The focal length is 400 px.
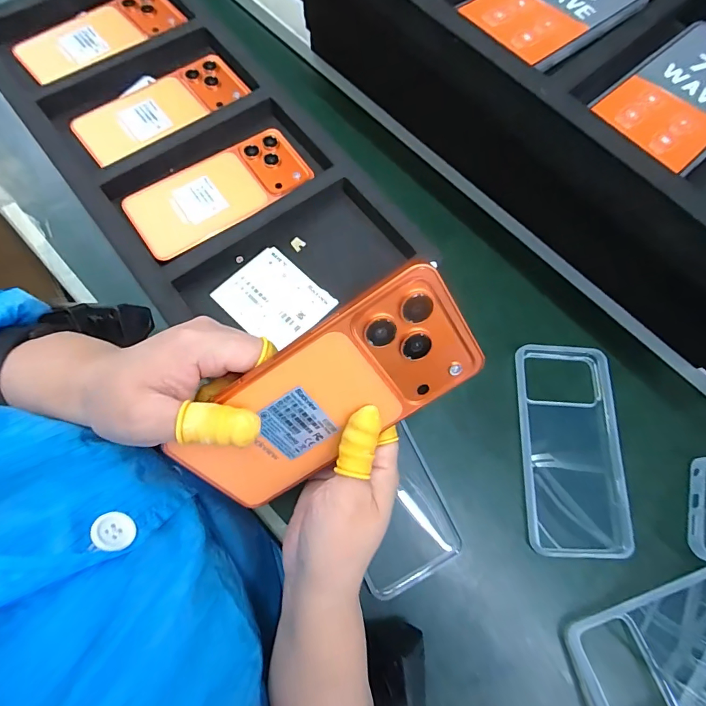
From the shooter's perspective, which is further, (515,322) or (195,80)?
(195,80)

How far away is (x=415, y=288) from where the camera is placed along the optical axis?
0.184m

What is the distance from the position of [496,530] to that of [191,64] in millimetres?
525

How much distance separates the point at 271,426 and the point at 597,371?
0.962 feet

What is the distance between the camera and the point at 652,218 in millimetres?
253

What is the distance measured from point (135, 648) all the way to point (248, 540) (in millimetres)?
176

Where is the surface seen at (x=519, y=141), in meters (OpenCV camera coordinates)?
(0.125, -0.159, 0.303)

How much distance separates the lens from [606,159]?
0.826 ft

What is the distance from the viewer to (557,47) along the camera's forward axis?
0.947 ft

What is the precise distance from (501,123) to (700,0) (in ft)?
0.595

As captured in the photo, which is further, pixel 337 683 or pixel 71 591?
pixel 337 683

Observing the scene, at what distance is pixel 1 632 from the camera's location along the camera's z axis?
15.2 centimetres

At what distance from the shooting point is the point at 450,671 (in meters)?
0.281

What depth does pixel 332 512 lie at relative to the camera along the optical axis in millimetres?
203

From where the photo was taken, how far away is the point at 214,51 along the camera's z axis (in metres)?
0.419

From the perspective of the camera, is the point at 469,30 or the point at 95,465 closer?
the point at 95,465

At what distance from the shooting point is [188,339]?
0.197 meters

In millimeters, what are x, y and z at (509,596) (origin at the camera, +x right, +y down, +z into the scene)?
(118, 184, 303)

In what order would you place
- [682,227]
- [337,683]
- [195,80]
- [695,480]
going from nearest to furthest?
1. [337,683]
2. [682,227]
3. [695,480]
4. [195,80]

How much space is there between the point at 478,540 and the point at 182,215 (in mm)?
370

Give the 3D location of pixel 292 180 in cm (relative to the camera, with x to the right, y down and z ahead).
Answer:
(-5.7, -16.2, 37.7)

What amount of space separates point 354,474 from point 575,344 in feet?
0.831

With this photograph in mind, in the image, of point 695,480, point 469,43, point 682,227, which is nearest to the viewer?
point 682,227
